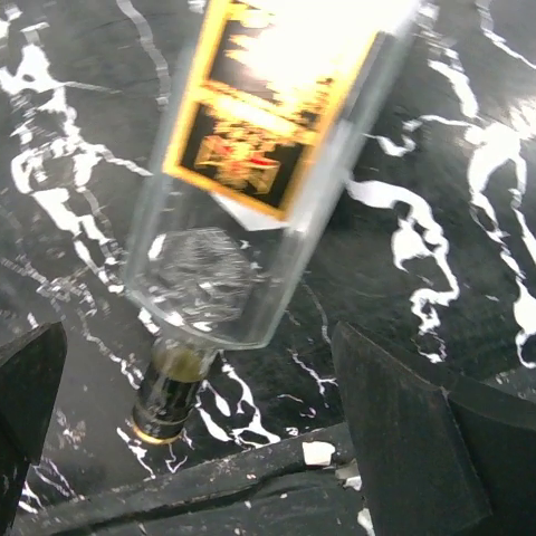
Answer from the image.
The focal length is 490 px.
1. Estimate the camera's range to the bottle @ 292,64. No need to be exact.
14 cm.
2. How far do I shift left or right to line up with the bottle @ 292,64? No need to be exact.
Right by 3 cm.
